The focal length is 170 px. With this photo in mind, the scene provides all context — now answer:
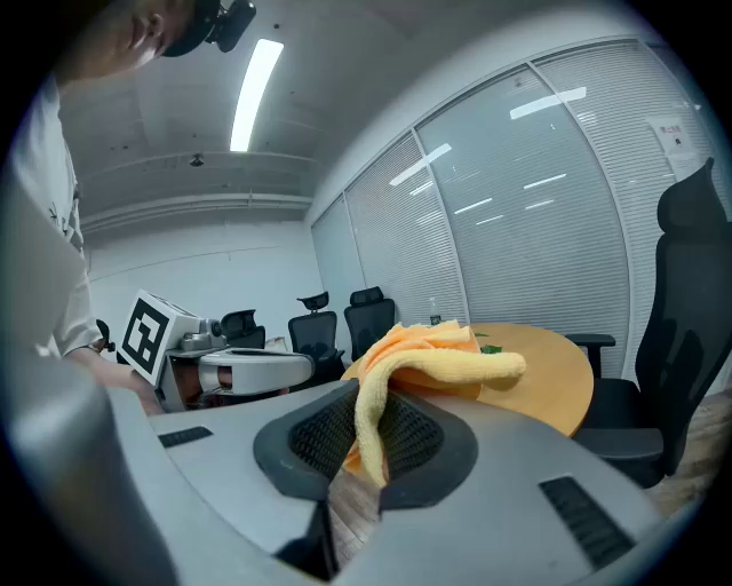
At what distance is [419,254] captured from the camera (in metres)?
1.399

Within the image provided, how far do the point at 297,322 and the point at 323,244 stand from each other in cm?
137.2

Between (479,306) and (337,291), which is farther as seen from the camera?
(337,291)

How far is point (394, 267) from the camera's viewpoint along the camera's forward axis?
5.309 ft

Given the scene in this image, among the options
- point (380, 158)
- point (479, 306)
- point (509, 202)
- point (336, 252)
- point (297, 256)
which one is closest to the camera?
point (509, 202)

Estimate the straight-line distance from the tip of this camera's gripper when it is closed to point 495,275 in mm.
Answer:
1223

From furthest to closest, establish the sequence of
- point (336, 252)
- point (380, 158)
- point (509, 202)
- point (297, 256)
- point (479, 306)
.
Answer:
point (297, 256)
point (336, 252)
point (380, 158)
point (479, 306)
point (509, 202)

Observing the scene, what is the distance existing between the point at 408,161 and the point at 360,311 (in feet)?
4.808

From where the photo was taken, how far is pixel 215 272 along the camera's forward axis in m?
1.973

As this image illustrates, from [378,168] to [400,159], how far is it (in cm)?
29.0

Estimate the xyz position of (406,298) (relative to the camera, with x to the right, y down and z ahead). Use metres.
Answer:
(0.347, 0.057, 1.572)

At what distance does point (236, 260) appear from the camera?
7.097ft

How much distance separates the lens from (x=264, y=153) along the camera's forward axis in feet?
5.025

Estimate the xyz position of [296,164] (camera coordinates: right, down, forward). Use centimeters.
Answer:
(-120.3, -212.8, 237.2)

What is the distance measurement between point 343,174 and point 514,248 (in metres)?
2.029

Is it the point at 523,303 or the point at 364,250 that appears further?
the point at 364,250

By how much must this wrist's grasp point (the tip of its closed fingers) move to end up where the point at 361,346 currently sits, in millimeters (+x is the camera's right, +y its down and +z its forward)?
(-62, 476, 1532)

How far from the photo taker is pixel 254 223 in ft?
7.830

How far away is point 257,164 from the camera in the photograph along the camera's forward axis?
1.981m

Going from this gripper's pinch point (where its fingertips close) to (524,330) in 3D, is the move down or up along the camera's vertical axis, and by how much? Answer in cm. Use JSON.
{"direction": "down", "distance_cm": 14.1}

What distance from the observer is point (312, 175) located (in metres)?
2.477

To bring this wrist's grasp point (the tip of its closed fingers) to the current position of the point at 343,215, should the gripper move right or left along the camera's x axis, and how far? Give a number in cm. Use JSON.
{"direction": "left", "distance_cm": 31.2}

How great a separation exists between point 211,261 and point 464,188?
10.168ft

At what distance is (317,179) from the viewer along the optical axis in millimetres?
2390

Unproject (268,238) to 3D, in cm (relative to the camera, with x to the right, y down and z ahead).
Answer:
(-161.1, -85.3, 247.2)

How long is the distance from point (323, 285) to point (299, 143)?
237.9cm

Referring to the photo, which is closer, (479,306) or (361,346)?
(479,306)
